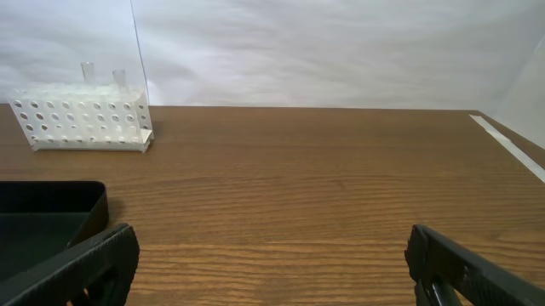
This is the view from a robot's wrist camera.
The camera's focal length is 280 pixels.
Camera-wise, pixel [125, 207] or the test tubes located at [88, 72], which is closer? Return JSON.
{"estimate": "pixel [125, 207]"}
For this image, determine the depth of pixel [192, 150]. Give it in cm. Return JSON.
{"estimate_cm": 46.2}
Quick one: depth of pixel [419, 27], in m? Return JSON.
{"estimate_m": 0.559}
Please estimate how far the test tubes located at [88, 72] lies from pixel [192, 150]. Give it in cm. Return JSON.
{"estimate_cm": 29.8}
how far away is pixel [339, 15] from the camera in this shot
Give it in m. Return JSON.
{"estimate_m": 0.537}
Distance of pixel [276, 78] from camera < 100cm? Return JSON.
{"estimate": true}
